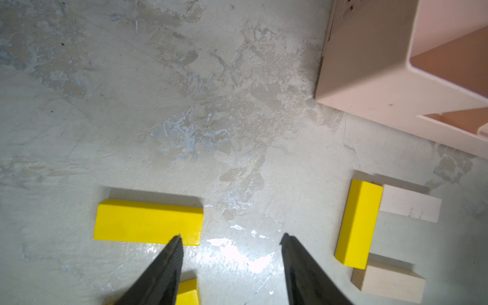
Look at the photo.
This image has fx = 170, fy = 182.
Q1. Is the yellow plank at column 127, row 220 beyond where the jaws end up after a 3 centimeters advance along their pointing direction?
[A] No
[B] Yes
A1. [B] Yes

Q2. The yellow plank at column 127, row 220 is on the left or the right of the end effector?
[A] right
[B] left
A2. [B] left

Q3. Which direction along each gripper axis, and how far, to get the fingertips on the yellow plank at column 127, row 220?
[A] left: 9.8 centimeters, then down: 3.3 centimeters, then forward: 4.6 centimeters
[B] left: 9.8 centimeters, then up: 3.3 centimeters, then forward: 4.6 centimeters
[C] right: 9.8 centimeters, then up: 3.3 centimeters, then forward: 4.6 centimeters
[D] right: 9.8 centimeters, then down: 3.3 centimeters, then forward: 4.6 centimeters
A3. [A] left: 9.8 centimeters, then down: 3.3 centimeters, then forward: 4.6 centimeters

